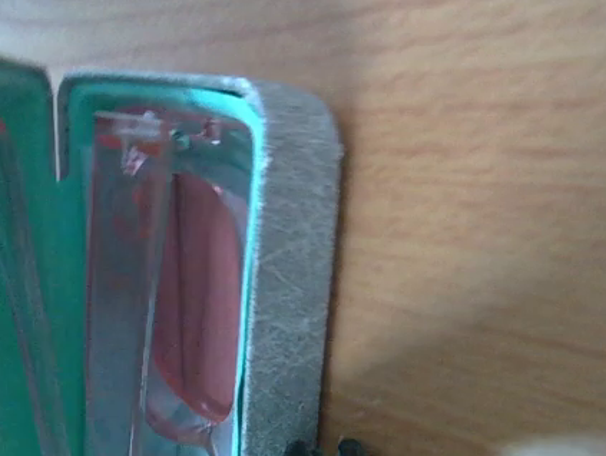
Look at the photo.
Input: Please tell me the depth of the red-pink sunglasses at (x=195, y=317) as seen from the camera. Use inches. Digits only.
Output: 3.9
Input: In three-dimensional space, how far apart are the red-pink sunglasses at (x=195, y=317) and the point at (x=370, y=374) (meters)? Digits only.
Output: 0.032
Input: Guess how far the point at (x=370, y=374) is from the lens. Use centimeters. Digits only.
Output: 8.9
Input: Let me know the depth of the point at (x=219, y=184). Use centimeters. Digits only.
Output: 9.3
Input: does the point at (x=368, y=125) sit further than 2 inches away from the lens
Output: Yep.
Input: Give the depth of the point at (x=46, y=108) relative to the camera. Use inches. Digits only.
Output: 3.6
